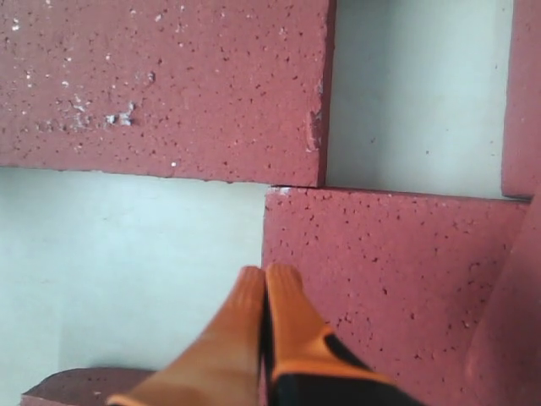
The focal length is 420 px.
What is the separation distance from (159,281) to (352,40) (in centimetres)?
17.8

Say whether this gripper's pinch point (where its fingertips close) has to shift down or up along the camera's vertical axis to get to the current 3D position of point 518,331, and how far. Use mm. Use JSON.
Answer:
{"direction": "down", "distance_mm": 28}

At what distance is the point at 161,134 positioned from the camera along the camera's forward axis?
0.673 ft

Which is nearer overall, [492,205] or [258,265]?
[492,205]

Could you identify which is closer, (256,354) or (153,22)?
(256,354)

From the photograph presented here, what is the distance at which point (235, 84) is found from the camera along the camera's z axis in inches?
7.75

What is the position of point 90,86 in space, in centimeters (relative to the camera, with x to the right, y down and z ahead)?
(-9.1, -5.0, 21.2)

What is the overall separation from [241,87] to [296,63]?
1.10 inches

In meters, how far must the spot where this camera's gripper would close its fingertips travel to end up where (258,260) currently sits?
0.121

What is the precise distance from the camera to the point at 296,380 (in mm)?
65

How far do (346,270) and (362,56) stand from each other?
11.6cm

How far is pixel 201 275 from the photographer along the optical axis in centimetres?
24.7

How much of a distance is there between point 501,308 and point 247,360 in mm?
144

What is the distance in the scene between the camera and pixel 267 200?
0.637 feet

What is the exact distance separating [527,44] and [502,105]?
1.38 inches

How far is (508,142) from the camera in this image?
20.0 centimetres

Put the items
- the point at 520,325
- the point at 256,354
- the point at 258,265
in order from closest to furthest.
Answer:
the point at 256,354
the point at 520,325
the point at 258,265

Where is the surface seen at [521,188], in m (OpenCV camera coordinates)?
(0.110, 0.002, 0.185)

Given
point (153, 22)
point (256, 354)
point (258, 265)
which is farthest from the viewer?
point (258, 265)

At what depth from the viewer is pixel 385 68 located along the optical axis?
224mm

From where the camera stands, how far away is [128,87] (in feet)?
0.683

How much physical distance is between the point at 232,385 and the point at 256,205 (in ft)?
0.581

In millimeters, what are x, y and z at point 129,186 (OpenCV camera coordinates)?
(-85, 1, 253)

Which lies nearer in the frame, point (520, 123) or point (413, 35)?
point (520, 123)

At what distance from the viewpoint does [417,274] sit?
180 millimetres

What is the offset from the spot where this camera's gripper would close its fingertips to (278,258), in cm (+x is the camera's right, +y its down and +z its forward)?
(0.5, 0.2, 7.3)

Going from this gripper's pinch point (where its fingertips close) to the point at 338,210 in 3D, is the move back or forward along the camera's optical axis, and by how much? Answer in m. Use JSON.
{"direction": "forward", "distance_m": 0.067}
